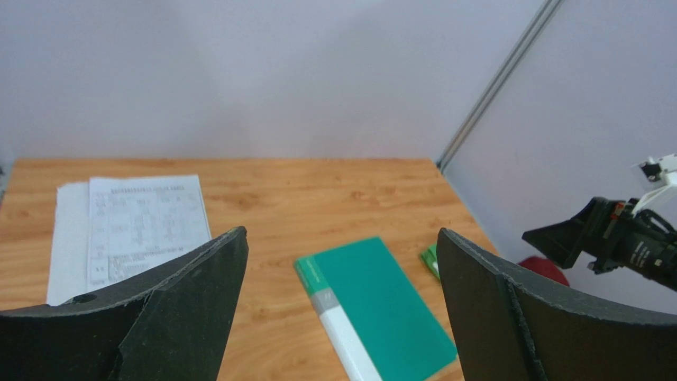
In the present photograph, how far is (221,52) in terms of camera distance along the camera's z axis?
0.694 metres

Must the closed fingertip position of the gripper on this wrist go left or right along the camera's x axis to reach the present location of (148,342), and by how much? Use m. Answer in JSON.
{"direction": "left", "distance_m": 0.042}

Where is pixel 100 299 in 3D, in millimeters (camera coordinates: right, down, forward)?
(-52, 23, 73)

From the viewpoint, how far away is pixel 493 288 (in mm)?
94

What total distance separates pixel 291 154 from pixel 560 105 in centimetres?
72.4

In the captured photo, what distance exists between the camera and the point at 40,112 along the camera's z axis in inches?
25.82

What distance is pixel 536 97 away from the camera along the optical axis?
931 millimetres

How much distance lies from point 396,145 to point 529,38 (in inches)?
18.47

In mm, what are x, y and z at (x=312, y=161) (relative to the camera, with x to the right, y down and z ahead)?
(-88, -94, 1001)

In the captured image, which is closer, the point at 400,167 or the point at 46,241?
the point at 46,241

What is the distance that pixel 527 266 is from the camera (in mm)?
803

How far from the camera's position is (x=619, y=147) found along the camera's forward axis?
2.532 feet

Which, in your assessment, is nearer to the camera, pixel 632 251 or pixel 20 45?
pixel 632 251

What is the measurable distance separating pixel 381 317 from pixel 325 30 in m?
0.622

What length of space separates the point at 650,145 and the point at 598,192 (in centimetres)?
13.8

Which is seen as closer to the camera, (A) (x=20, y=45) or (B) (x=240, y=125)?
(A) (x=20, y=45)

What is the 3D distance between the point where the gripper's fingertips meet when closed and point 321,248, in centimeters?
65.6

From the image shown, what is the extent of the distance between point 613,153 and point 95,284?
109.8 centimetres

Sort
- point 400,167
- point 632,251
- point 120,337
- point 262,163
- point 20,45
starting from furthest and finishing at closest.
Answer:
point 400,167
point 262,163
point 20,45
point 632,251
point 120,337

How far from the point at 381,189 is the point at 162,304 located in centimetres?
94.7

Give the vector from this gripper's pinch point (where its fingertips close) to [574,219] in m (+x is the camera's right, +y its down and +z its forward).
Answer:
(0.299, 0.014, 0.291)

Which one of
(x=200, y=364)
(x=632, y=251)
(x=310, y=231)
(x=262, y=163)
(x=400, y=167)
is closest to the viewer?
(x=200, y=364)

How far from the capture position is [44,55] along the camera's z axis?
590 mm

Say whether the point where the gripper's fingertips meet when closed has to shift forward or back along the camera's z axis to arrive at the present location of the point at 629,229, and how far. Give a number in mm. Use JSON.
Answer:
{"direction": "forward", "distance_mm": 268}

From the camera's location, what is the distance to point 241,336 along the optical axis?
605mm

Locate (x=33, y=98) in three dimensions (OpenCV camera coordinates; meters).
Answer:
(-0.579, -0.178, 0.634)

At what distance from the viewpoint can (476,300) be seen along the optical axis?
0.106 metres
